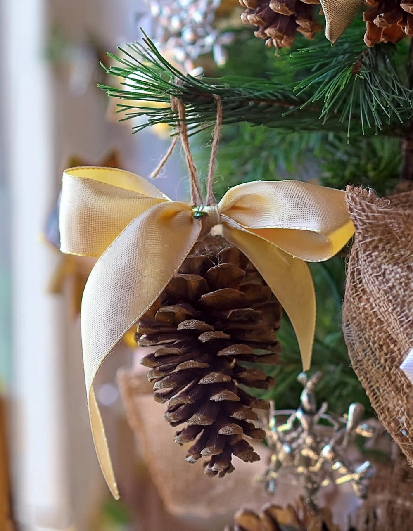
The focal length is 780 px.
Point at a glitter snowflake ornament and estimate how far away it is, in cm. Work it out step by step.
Location: (316, 445)
Edges: (288, 409), (359, 496)
Size in the image = sqrt((359 - 288)^2 + (496 - 409)^2) = 112 px
True size ≈ 5.3 cm
Distance from the camera = focal length * true size / size in the image = 780 * 5.3 / 112 = 36.9 cm
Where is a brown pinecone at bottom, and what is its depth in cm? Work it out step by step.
Location: (213, 352)
Edges: (210, 475), (213, 238)
Size in the image = sqrt((213 - 210)^2 + (475 - 238)^2) = 237 px
True size ≈ 9.2 cm
Distance from the camera = focal length * true size / size in the image = 780 * 9.2 / 237 = 30.3 cm
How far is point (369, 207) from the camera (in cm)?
28.3
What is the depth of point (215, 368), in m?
0.300
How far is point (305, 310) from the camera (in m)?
0.326
